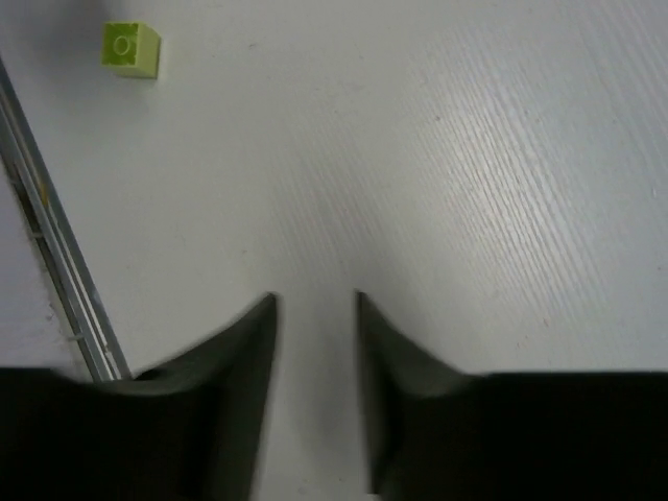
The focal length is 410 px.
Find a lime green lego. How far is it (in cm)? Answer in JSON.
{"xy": [130, 47], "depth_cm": 28.6}
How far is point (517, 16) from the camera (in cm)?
24.2
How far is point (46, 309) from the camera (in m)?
0.338
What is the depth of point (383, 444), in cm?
7.9
